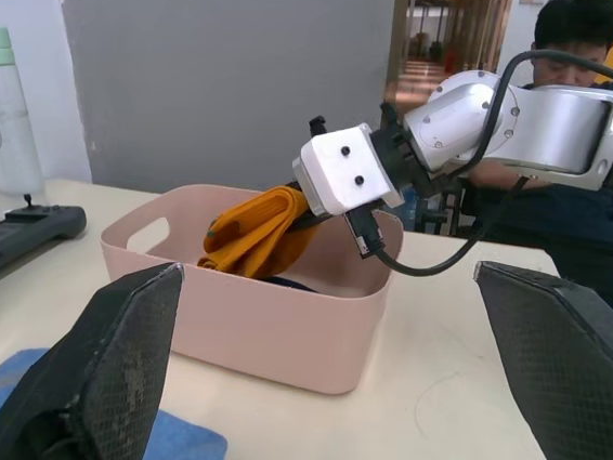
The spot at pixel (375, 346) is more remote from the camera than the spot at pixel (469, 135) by 0.101 m.
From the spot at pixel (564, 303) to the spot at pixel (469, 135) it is 0.216 m.
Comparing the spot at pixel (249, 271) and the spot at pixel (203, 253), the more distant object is the spot at pixel (203, 253).
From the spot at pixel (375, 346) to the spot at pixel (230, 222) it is 0.165 m.
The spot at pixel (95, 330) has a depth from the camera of 0.064 m.
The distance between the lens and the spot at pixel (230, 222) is 0.327 m.
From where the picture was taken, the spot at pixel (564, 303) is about 0.073 m away.
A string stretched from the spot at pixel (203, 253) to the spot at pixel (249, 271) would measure 0.158 m.
